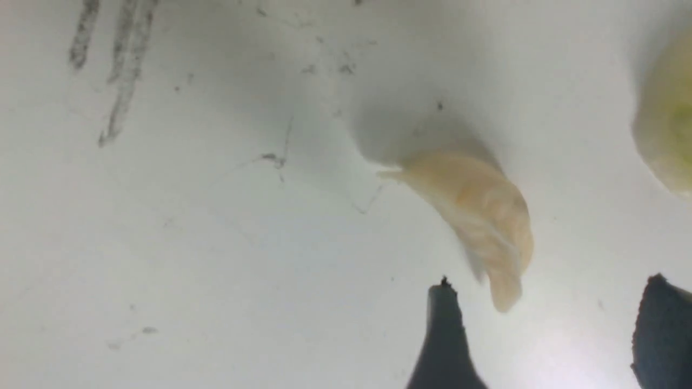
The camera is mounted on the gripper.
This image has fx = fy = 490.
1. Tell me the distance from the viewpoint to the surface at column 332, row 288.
Approximately 0.163 metres.
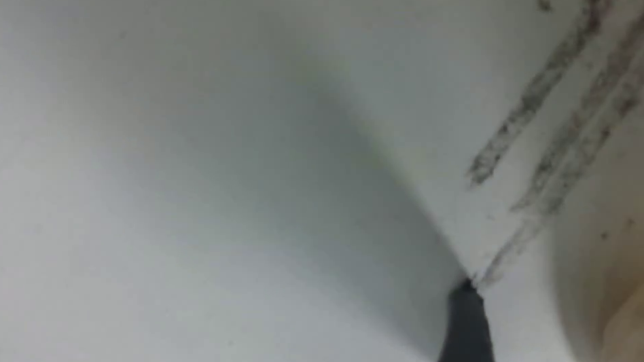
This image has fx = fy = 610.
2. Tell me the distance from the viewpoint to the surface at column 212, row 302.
Approximately 0.117 metres.
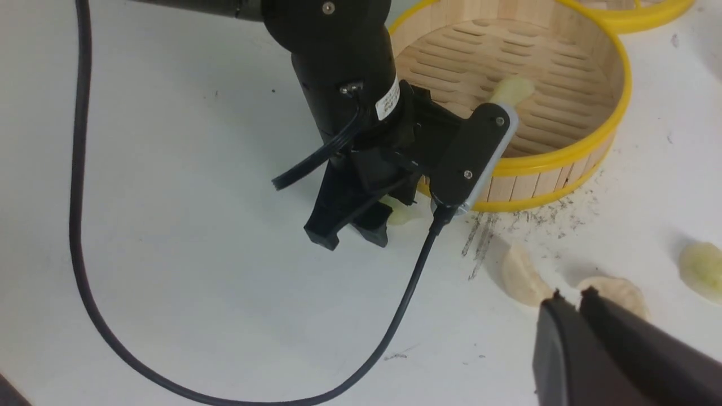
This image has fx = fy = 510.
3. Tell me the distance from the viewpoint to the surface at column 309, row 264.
Approximately 0.435 metres.
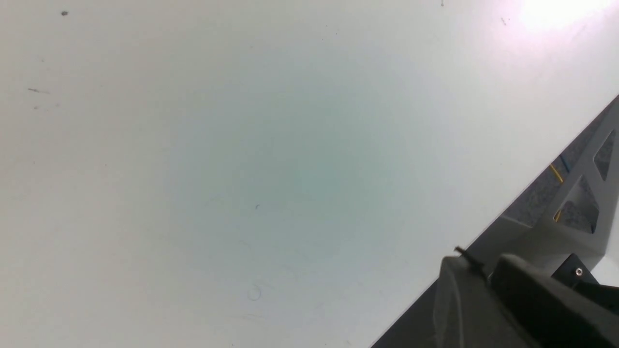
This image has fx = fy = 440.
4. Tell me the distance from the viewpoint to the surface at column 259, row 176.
Approximately 0.346 metres.
